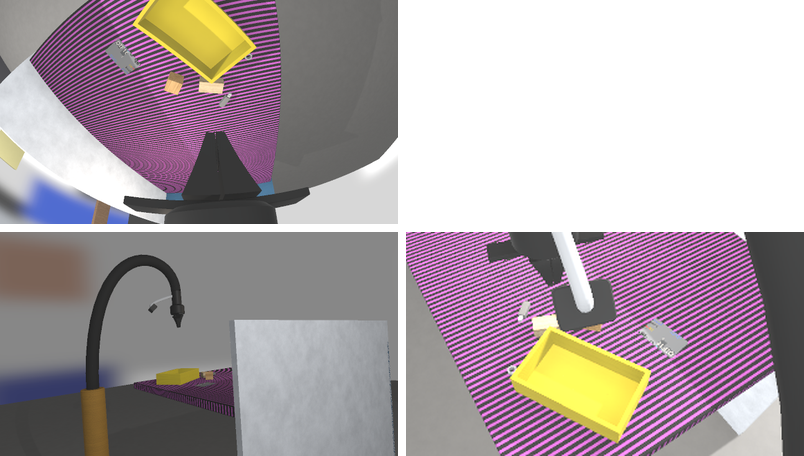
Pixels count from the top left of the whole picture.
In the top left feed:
(1) I'd like the distance from the camera to the card at (122, 57). In inches, please.
Solution: Roughly 13.9 inches
(2) Which has the larger distance to the camera, the plug at (225, 100) or pixel (178, 15)?
Solution: The plug at (225, 100)
(3) Tell which is farther away: the tray at (196, 34) or pixel (254, 166).
Solution: Pixel (254, 166)
(4) In three-dimensional space, how far apart are the nut at (249, 57) and the card at (122, 57), in inches?
Solution: Roughly 11.7 inches
